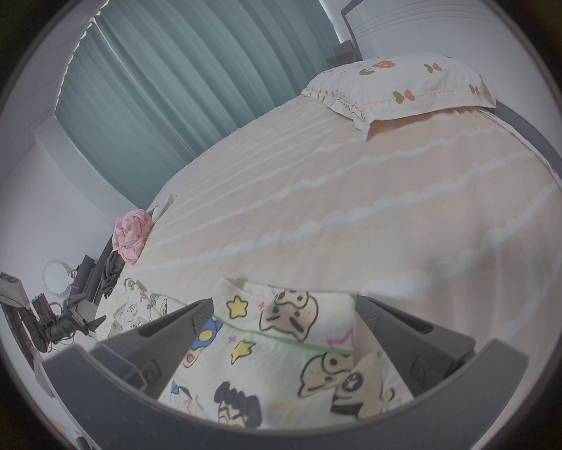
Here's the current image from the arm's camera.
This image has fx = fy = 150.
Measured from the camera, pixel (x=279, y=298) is 4.6 inches away.
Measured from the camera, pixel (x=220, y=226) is 9.9 inches away.
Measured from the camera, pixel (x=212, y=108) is 41.3 inches away.
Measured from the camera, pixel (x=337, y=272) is 4.7 inches away.
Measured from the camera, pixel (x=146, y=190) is 64.0 inches away.
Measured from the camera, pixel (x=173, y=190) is 30.7 inches away.
